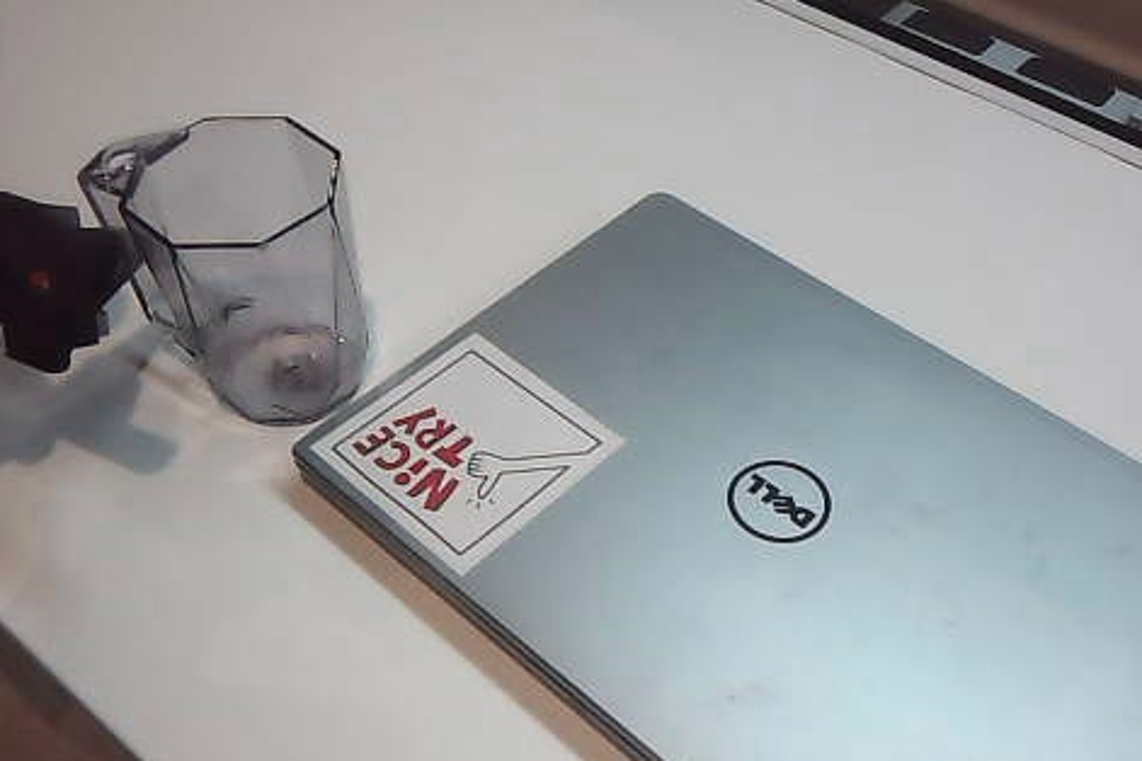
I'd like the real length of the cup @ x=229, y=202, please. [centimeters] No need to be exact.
12 centimeters
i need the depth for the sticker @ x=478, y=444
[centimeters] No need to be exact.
44 centimeters
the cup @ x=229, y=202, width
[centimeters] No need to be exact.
8 centimeters
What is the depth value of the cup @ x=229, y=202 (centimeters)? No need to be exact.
45 centimeters
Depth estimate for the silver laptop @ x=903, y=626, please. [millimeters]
397 millimeters
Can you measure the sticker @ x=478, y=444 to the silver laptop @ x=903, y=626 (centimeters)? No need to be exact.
18 centimeters
